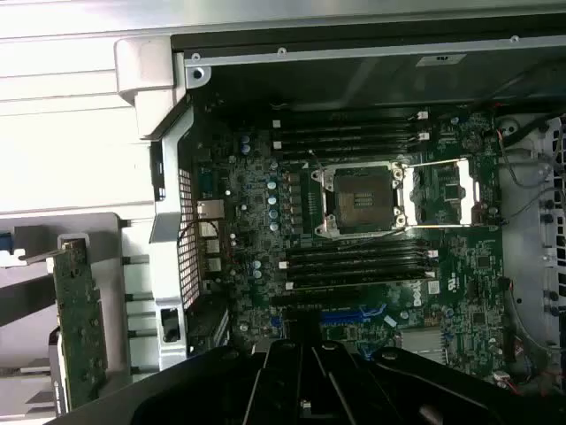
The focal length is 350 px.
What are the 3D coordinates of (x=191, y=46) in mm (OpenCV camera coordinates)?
(-52, -98, 198)

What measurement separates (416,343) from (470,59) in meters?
0.265

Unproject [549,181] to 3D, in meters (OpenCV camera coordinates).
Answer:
(0.283, -0.037, 0.364)

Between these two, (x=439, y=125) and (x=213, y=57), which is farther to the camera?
(x=439, y=125)

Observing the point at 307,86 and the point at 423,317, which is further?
the point at 423,317

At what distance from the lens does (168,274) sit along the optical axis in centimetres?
20.1

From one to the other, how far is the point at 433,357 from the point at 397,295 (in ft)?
0.241

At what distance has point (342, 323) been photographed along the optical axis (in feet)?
1.164

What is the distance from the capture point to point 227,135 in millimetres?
348

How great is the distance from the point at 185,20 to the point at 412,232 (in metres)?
0.320

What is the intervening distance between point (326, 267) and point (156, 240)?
0.194 meters

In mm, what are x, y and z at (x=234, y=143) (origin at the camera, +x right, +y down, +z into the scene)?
(-47, -73, 348)

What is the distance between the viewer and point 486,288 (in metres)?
0.359

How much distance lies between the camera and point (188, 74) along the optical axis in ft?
0.659

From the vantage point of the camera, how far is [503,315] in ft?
1.179

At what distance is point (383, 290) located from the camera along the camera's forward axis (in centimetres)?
35.5

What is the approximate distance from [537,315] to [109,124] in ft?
1.652

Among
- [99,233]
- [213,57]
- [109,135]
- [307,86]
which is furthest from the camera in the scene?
[109,135]

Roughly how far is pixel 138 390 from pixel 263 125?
297 mm

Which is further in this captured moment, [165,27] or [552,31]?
[165,27]

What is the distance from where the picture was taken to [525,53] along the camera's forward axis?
0.721ft

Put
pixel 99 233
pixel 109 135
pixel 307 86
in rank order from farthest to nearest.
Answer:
pixel 109 135 > pixel 99 233 > pixel 307 86

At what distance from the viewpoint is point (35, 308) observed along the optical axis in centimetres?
32.0
